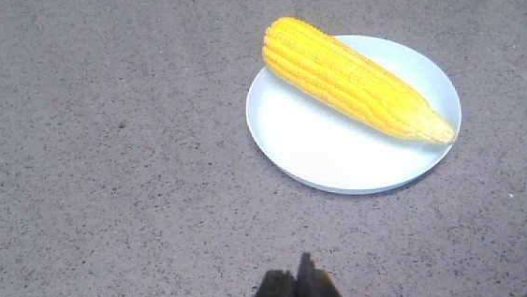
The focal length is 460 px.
Question: How wide do my fingers need to spread to hold the corn in cm? Round it. Number only.
Answer: 5

Question: Report the longest visible dimension of the corn. Use cm. Round it. Number only.
Answer: 18

